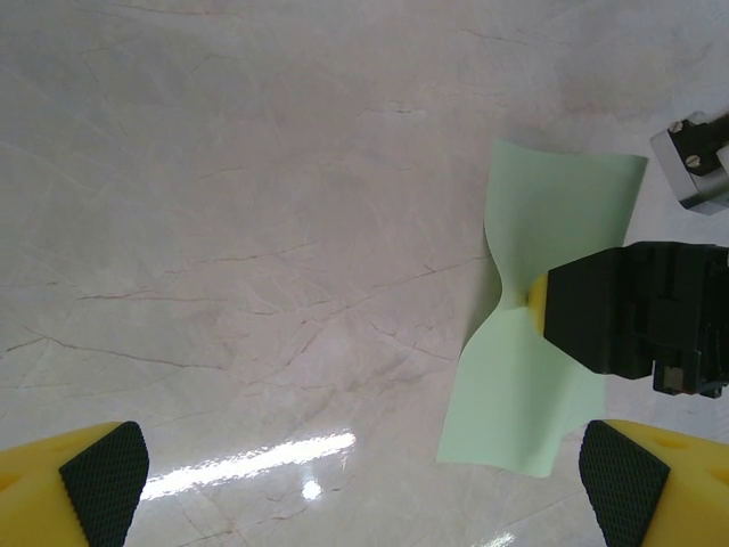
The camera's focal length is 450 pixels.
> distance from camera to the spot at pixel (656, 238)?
37.3 cm
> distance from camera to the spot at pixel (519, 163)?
26.4 cm
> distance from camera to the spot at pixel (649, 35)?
34.1 cm
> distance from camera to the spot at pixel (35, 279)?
13.9 cm
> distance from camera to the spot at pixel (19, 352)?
13.8 cm
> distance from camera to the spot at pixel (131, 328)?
15.5 cm
